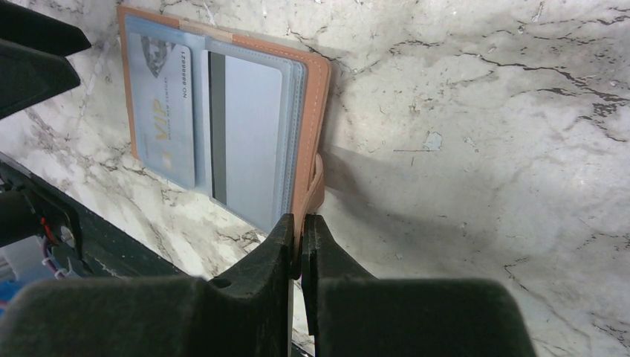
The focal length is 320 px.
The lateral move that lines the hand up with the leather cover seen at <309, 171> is 0.3 centimetres to the right.
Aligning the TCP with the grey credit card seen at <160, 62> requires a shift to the left.
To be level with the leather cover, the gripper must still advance 2.0 centimetres.
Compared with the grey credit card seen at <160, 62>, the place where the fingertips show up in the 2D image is lower.
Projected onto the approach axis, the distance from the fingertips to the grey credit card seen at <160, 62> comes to 8.7 centimetres.
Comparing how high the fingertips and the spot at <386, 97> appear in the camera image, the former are lower.
